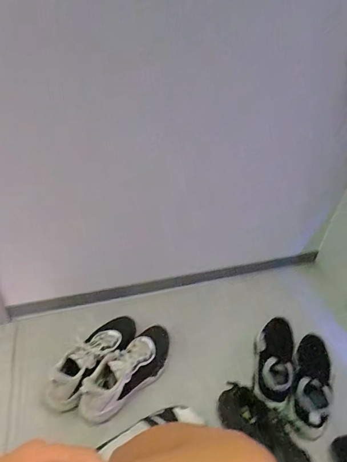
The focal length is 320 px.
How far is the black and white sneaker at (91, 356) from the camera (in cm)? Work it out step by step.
Edge pixels: (125, 316), (49, 407)
Actual size parallel to the image plane: about 33.0 cm
Size in pixels = sqrt((125 - 49)^2 + (407 - 316)^2) = 119 px
Distance = focal length * actual size / size in pixels = 320 * 33.0 / 119 = 88.7 cm
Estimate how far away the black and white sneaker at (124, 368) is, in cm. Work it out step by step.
Edge pixels: (79, 413), (169, 336)
Actual size parallel to the image plane: about 31.6 cm
Size in pixels = sqrt((169 - 79)^2 + (413 - 336)^2) = 118 px
Distance = focal length * actual size / size in pixels = 320 * 31.6 / 118 = 85.7 cm
